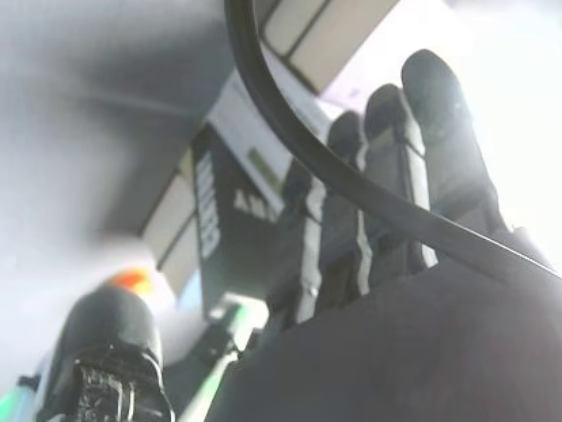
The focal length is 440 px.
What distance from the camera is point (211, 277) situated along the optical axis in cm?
33.0

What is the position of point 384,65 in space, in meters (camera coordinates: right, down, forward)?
(0.073, -0.102, 0.309)

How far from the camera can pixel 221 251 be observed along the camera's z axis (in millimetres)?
326

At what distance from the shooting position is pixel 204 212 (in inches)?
13.96

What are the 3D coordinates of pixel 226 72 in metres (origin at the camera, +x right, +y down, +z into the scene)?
(-0.044, -0.113, 0.363)

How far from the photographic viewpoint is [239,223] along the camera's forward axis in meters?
0.326

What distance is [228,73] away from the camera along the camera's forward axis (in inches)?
14.35

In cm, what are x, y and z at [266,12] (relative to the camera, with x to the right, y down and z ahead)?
(-1.0, -14.9, 33.5)

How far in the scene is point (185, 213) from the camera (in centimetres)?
40.2

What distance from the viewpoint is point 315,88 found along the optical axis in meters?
0.305

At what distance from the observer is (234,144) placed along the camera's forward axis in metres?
0.349

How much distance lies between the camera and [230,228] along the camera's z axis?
32.8 cm
